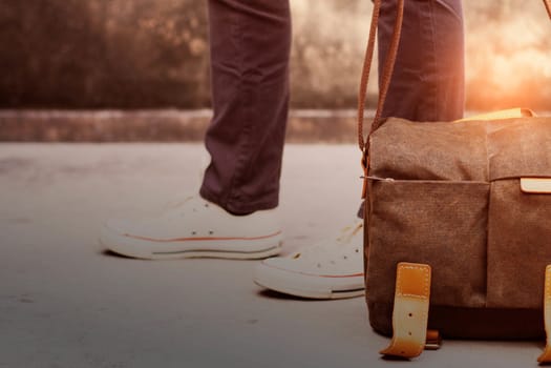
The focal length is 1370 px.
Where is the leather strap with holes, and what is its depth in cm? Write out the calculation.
Position in the image: (410, 310)
Edges: (405, 358), (416, 263)
Size in pixels = sqrt((416 - 405)^2 + (358 - 263)^2) = 96 px
True size: about 11.6 cm
Distance = focal length * true size / size in pixels = 1370 * 11.6 / 96 = 165.5 cm
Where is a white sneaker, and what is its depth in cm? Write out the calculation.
Position in the image: (194, 233)
Edges: (100, 236), (280, 231)
Size in pixels = sqrt((280 - 100)^2 + (236 - 231)^2) = 180 px
True size: about 28.6 cm
Distance = focal length * true size / size in pixels = 1370 * 28.6 / 180 = 217.7 cm
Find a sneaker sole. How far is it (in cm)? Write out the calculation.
Position in the image: (192, 247)
Edges: (102, 245), (280, 247)
Size in pixels = sqrt((280 - 102)^2 + (247 - 245)^2) = 178 px
True size: about 28.3 cm
Distance = focal length * true size / size in pixels = 1370 * 28.3 / 178 = 217.8 cm
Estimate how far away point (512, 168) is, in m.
1.667
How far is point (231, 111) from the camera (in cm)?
215.6
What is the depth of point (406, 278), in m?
1.683
